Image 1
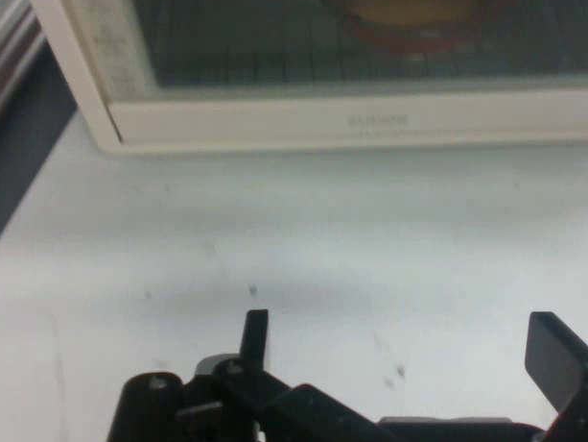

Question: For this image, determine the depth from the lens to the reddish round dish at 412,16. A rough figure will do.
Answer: About 17 inches.

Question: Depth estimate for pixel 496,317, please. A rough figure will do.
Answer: About 16 inches.

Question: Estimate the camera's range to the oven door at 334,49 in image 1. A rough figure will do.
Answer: About 17 inches.

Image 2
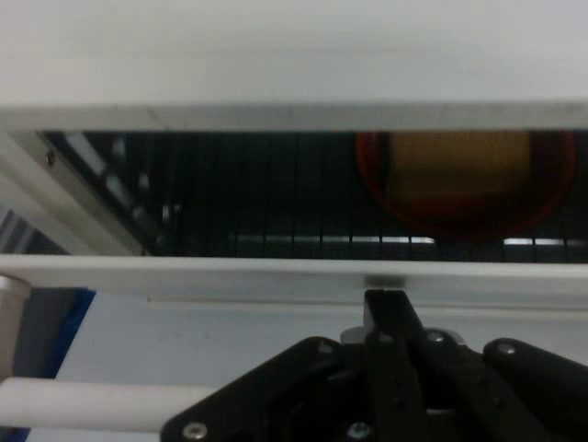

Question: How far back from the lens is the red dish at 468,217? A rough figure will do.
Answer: About 17 inches.

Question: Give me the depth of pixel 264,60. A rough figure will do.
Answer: About 8 inches.

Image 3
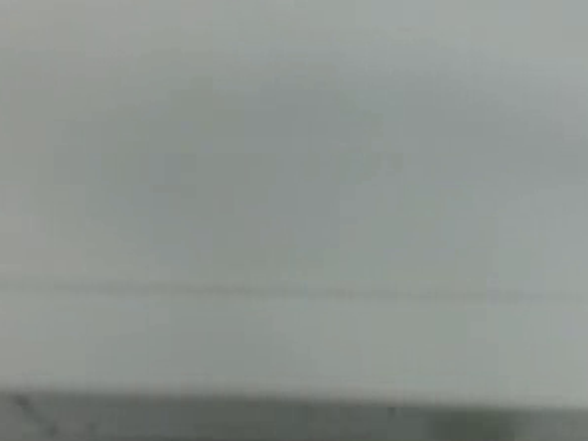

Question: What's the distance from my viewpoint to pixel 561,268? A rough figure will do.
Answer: About 8 inches.

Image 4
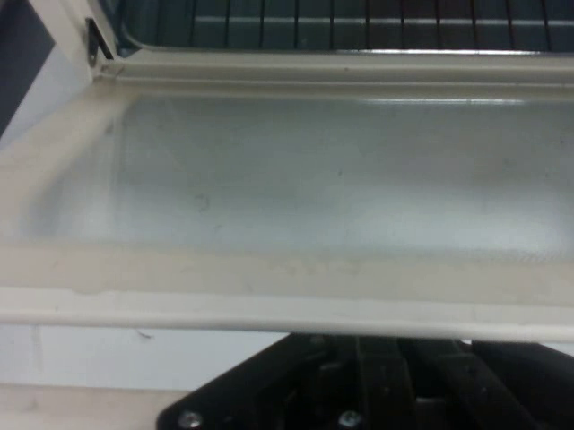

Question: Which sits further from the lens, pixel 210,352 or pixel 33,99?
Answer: Pixel 33,99.

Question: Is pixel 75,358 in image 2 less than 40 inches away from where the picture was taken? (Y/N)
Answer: Y.

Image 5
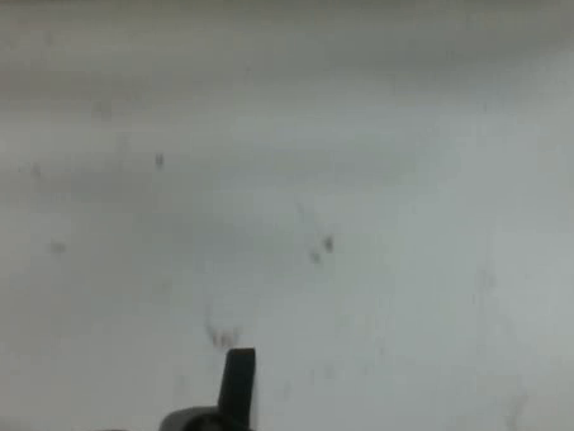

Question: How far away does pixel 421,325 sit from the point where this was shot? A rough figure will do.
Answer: About 17 inches.

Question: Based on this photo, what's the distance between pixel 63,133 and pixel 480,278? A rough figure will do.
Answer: About 11 inches.

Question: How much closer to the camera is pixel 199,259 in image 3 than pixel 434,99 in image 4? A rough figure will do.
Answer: 7 inches.

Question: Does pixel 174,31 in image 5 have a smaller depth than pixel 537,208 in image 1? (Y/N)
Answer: N.

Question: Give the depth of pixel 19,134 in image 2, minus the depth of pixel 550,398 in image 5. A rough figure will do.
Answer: -8 inches.

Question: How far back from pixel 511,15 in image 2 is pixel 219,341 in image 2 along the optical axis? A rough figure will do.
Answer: About 11 inches.

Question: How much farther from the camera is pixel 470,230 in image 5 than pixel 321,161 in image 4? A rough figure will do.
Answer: 3 inches.

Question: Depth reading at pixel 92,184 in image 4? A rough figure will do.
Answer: About 15 inches.

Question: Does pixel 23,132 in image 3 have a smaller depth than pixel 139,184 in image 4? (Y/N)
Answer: Y.

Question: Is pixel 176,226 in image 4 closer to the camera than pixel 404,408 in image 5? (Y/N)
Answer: Y.

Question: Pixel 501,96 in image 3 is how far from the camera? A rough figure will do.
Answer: About 9 inches.

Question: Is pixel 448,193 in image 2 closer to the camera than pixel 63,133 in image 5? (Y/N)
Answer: Y.

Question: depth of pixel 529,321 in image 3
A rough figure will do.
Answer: About 8 inches.

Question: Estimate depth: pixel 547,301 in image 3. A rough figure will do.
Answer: About 8 inches.

